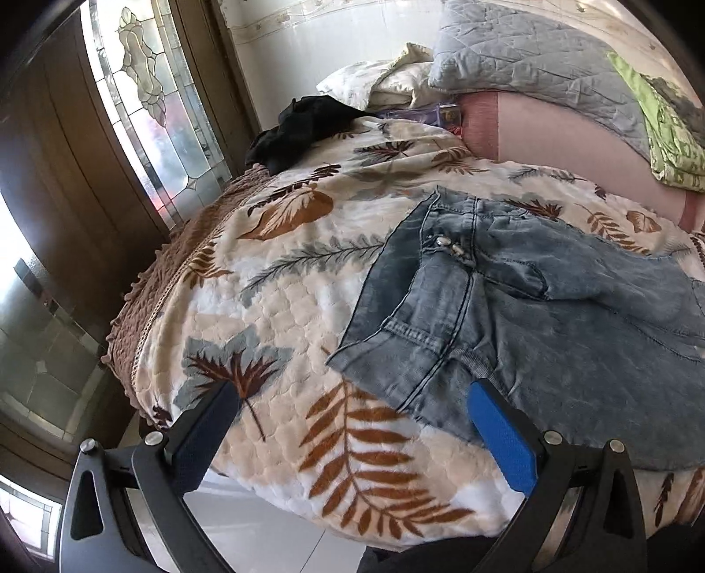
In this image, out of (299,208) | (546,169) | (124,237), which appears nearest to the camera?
(299,208)

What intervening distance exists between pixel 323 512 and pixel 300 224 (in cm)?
36.1

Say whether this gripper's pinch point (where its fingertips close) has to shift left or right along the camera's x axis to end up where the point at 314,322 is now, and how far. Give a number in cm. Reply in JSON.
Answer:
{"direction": "left", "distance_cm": 3.7}

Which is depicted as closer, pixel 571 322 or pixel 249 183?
pixel 571 322

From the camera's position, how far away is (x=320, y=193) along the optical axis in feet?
1.34

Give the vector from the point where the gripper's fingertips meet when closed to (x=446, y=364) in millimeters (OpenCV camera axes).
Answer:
(72, 12, 61)

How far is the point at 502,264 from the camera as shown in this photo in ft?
0.84

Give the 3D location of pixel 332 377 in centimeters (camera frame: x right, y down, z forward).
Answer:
(-1.7, 6.6, 23.4)

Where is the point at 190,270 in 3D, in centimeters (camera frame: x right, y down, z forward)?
(-24.7, -5.0, 35.9)

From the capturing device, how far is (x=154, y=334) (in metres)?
0.30

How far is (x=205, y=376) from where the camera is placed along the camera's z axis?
25.7cm

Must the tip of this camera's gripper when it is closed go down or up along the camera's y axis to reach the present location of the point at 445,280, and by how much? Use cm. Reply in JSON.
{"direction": "up", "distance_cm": 5.5}

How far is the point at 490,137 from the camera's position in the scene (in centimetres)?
49.9

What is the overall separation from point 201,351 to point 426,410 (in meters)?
0.25

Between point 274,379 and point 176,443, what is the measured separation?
0.609 feet

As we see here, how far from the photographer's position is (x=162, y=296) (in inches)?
13.48

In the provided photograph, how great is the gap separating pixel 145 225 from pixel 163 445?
36.58 inches

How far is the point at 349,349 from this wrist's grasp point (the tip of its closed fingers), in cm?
9.0

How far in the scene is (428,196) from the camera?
39.2cm

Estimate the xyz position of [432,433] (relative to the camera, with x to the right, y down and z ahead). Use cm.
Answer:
(6.4, 10.2, 18.8)

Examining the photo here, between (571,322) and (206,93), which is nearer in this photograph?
(571,322)

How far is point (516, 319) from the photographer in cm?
19.6

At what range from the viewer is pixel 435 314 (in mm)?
227

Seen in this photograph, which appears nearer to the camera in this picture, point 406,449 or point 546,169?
point 406,449

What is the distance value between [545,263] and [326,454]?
0.30 metres

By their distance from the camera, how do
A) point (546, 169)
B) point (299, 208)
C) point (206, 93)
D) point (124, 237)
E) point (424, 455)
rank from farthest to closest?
point (206, 93), point (124, 237), point (546, 169), point (299, 208), point (424, 455)

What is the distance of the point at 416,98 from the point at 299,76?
2.015 ft
